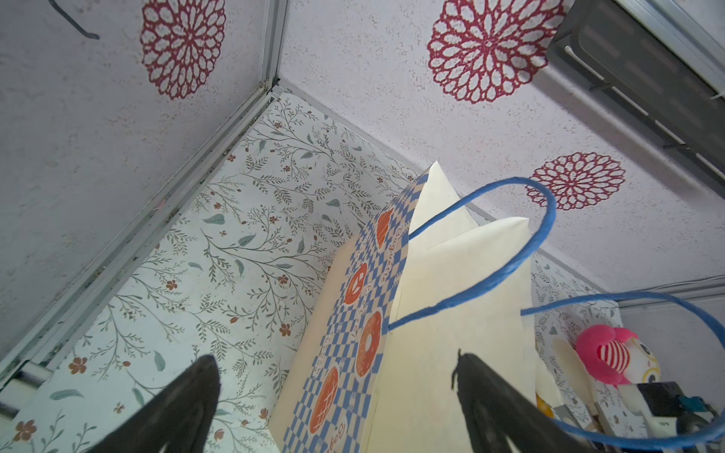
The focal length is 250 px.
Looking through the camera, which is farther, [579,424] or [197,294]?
[579,424]

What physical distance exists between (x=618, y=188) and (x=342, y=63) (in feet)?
2.20

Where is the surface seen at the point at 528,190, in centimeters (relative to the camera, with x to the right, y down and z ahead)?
(47.7, -8.0, 64.7)

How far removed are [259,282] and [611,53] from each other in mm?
612

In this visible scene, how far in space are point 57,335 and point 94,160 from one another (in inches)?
8.61

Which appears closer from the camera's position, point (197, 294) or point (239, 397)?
point (239, 397)

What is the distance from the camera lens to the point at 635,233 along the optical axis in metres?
0.63

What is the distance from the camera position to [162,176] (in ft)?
1.50

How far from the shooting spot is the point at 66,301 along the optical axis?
13.99 inches

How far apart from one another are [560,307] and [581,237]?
0.19m

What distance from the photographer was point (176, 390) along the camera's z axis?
73 mm

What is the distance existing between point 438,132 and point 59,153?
65.1 cm

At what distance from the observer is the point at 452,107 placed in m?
0.56

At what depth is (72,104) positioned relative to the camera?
0.852ft

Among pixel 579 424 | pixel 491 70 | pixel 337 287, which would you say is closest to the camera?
pixel 337 287

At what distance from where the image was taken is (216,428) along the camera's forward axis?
1.091 ft

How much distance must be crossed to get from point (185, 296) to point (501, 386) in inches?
16.40

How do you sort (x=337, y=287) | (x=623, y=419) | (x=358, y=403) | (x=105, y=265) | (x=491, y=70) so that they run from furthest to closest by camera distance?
(x=623, y=419)
(x=491, y=70)
(x=105, y=265)
(x=337, y=287)
(x=358, y=403)

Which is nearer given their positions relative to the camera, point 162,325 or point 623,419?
point 162,325

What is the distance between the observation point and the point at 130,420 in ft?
0.20

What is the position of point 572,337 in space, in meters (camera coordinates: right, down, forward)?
(0.576, 0.264, 0.633)

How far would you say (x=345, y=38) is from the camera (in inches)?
20.86

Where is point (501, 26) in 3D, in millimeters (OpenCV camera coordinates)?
(273, -315, 432)
